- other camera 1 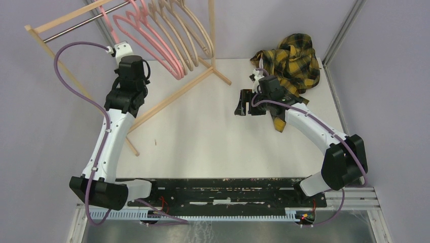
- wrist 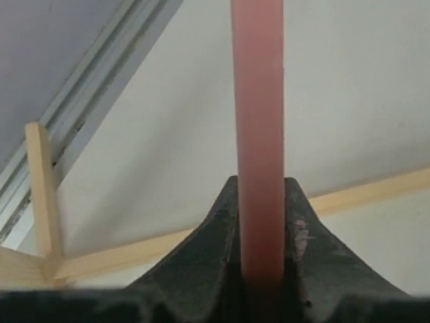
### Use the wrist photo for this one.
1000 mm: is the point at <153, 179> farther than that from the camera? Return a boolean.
false

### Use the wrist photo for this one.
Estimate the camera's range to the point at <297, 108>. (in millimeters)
497 mm.

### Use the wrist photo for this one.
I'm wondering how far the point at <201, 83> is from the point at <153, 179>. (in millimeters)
I'd say 100 mm.

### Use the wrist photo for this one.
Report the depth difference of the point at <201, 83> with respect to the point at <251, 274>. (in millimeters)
By about 422 mm.

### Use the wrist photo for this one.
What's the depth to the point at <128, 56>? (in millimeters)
About 548 mm.

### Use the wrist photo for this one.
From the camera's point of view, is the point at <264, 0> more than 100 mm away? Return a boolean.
false

